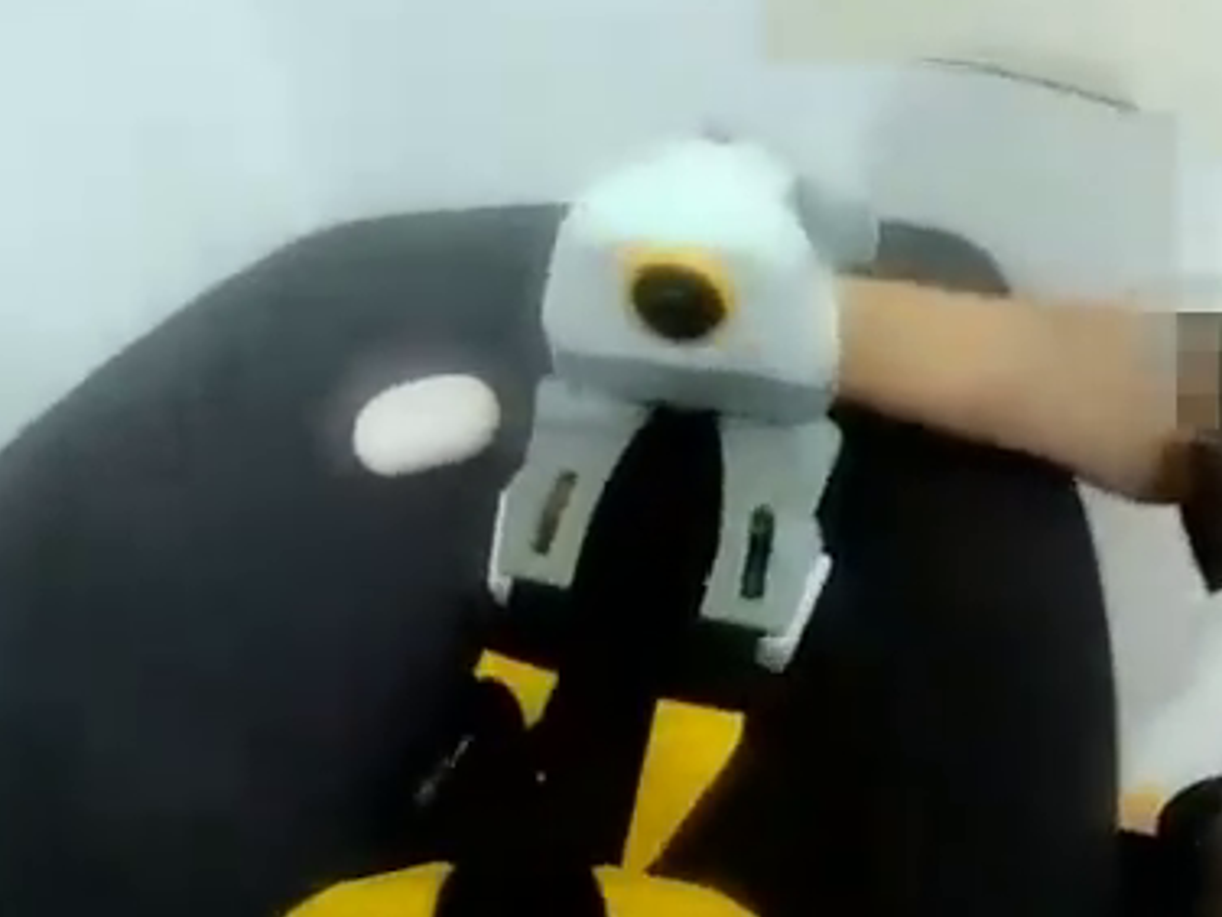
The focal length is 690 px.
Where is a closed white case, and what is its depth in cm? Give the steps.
Pixel: (427, 424)
Edges: (353, 441), (498, 405)
Size in pixels = √((498 - 353)² + (441 - 405)²) = 149 px
Actual size ≈ 6.4 cm
Distance from the camera = focal length · actual size / size in pixels = 690 · 6.4 / 149 = 29.6 cm
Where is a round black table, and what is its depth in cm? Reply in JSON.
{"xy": [14, 730], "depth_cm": 22.2}
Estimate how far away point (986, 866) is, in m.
0.130
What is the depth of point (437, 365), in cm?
36.5
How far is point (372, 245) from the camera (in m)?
0.588
